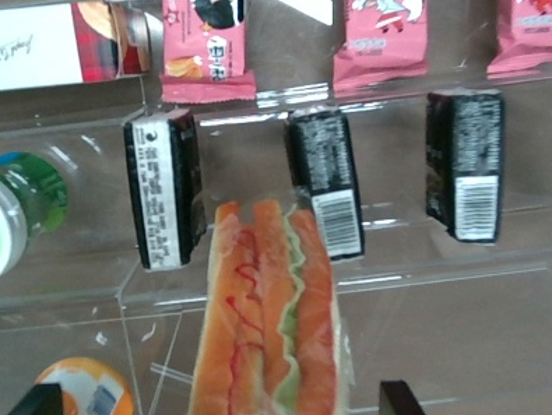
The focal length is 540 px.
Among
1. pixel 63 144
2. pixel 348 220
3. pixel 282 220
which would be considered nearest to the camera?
pixel 282 220

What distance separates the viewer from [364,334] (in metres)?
0.416

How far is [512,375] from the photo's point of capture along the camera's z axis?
0.423 metres

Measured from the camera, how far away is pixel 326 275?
212 mm

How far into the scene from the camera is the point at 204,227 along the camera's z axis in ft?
0.962

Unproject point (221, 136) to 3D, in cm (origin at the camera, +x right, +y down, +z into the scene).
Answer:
(-3.8, -4.9, 36.9)

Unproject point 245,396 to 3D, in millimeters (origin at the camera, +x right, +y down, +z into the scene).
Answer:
(-10, 60, 171)

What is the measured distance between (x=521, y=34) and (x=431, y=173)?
0.110m

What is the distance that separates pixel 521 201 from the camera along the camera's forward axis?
0.404 metres

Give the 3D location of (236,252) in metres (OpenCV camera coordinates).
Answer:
(-0.016, 0.019, 0.226)

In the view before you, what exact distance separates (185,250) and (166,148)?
2.02 inches

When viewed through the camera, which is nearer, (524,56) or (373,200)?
(524,56)

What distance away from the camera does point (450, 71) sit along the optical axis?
0.387 metres

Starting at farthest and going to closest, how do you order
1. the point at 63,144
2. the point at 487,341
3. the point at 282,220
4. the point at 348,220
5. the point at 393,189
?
the point at 487,341 → the point at 393,189 → the point at 63,144 → the point at 348,220 → the point at 282,220

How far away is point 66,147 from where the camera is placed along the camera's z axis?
1.204 ft

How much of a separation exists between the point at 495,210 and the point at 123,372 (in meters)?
0.201

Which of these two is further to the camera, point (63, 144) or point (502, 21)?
point (63, 144)

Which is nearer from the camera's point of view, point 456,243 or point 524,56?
point 456,243

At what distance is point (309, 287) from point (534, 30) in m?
0.228

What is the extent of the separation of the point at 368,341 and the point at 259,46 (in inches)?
9.25

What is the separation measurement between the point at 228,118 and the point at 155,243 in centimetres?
8.6

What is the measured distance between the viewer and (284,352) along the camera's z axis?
0.181 m

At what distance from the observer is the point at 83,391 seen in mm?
244
